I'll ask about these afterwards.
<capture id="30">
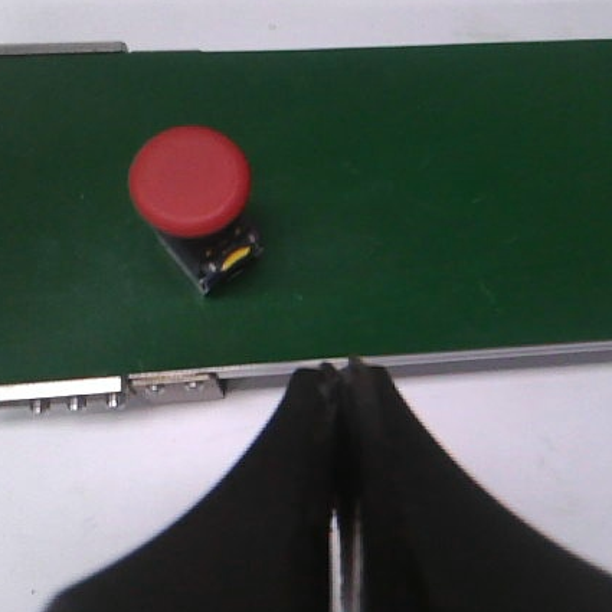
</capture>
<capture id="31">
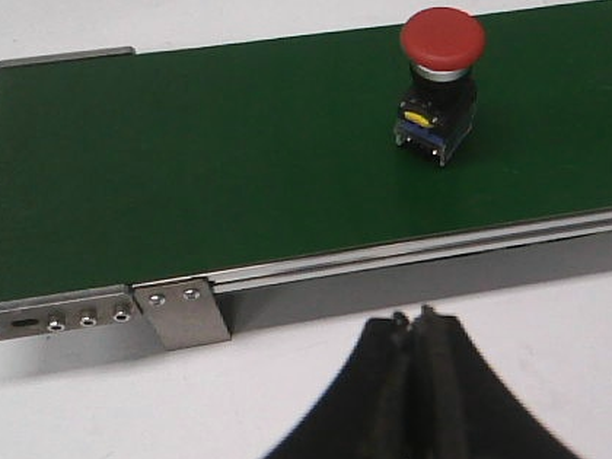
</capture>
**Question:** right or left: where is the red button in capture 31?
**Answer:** right

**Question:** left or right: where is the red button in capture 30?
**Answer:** left

